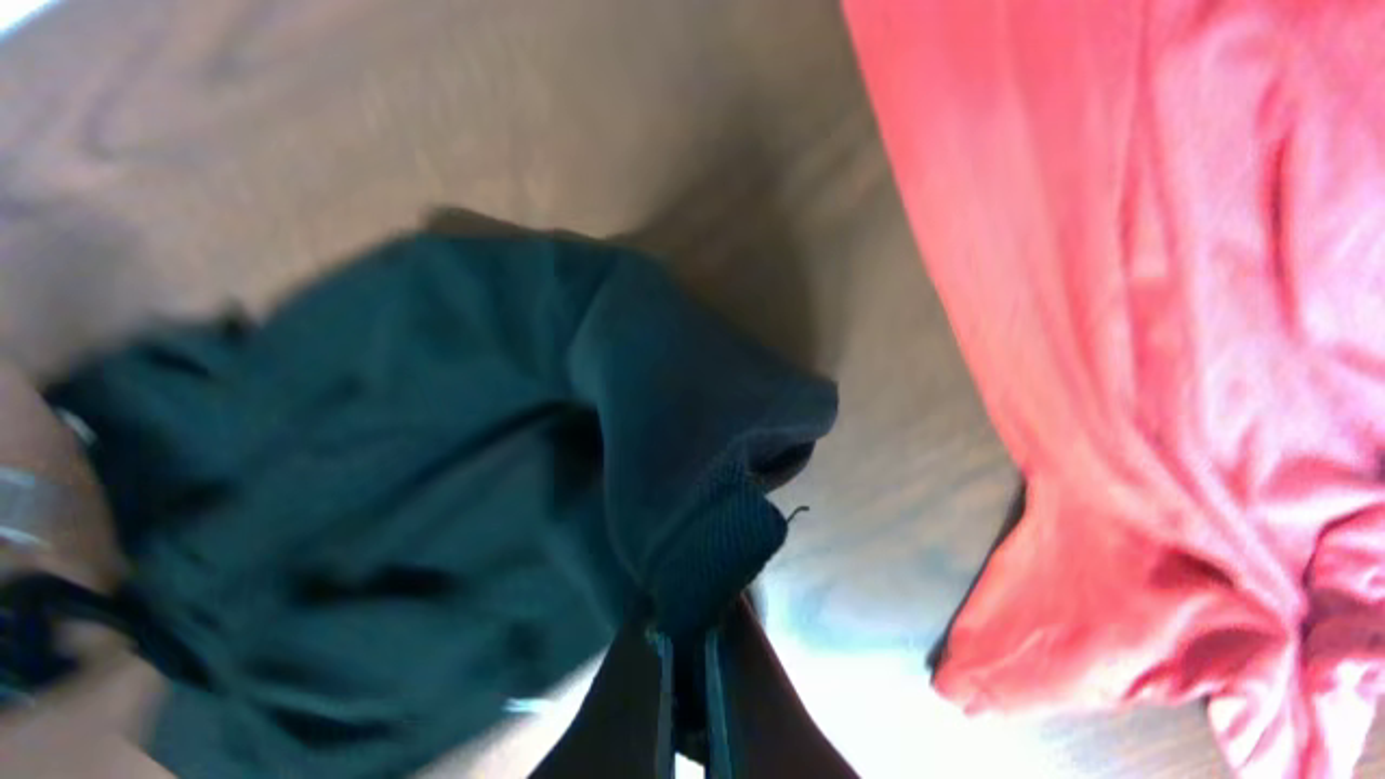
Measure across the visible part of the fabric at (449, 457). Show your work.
True size ≈ 28.1 cm
Edges: (370, 256), (541, 691)
Size in pixels = sqrt((541 - 370)^2 + (691 - 256)^2) = 467 px
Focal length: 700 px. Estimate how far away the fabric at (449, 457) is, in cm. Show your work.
Depth = focal length * true size / size in pixels = 700 * 28.1 / 467 = 42.1 cm
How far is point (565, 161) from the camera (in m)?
0.402
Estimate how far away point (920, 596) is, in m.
0.371
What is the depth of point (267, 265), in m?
0.440
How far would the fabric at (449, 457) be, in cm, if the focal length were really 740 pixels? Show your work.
Depth = focal length * true size / size in pixels = 740 * 28.1 / 467 = 44.5 cm
